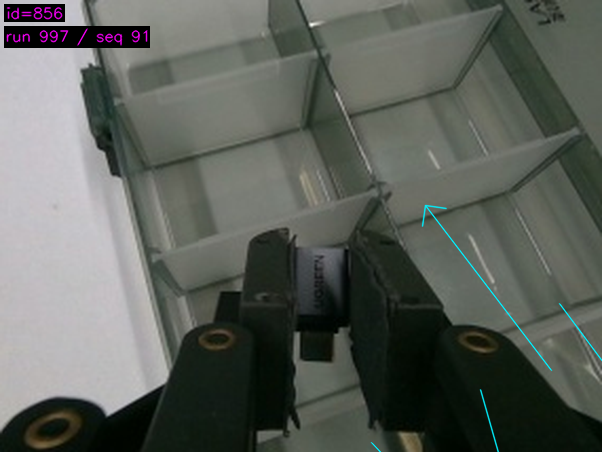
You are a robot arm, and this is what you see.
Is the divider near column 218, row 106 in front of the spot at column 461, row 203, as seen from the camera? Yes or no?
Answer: Yes.
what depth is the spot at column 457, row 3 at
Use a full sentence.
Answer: The z-distance from the camera to the spot at column 457, row 3 is 0.206 metres.
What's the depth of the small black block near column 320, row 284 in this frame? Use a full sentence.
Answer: From where the picture was taken, the small black block near column 320, row 284 is about 0.093 metres away.
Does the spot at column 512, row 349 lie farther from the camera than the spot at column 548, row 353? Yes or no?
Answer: No.
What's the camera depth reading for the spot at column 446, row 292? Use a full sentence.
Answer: The depth at the spot at column 446, row 292 is 0.160 metres.
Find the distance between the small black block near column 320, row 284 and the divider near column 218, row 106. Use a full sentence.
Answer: In the real scene, the small black block near column 320, row 284 and the divider near column 218, row 106 are separated by 0.078 metres, point to point.
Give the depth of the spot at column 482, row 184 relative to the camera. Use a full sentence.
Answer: The distance between the lens and the spot at column 482, row 184 is 0.153 metres.
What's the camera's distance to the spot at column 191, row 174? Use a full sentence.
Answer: The spot at column 191, row 174 has a depth from the camera of 0.167 metres.
